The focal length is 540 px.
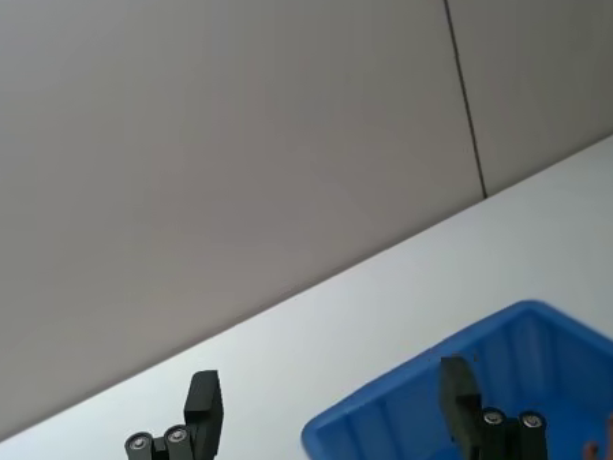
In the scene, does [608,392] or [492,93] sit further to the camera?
[492,93]

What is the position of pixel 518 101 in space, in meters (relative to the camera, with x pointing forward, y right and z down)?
(0.628, 0.249, -0.152)

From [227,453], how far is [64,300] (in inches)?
8.13

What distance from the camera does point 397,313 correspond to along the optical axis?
0.50 meters

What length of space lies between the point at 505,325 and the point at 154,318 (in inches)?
13.16

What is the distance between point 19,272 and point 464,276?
1.336ft

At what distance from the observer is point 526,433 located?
0.15m

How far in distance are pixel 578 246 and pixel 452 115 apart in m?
0.19

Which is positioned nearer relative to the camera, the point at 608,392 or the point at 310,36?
the point at 608,392

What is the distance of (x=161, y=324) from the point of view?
535 millimetres

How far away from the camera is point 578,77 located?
2.129 feet

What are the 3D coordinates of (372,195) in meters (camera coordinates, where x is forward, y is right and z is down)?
(0.591, 0.072, -0.038)

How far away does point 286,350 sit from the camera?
498 millimetres

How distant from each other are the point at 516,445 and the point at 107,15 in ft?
1.45

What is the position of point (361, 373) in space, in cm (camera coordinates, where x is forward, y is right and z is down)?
(44.7, 4.4, 11.7)

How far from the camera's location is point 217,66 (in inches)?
19.29

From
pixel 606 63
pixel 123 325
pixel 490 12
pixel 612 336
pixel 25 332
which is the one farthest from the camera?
pixel 606 63

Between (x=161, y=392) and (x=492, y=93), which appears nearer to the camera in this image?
(x=161, y=392)

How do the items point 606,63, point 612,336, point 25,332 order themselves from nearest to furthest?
point 612,336 → point 25,332 → point 606,63

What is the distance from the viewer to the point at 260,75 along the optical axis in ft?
1.66

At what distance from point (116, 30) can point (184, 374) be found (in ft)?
1.03

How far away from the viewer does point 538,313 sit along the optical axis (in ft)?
1.10

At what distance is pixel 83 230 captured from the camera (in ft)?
1.57
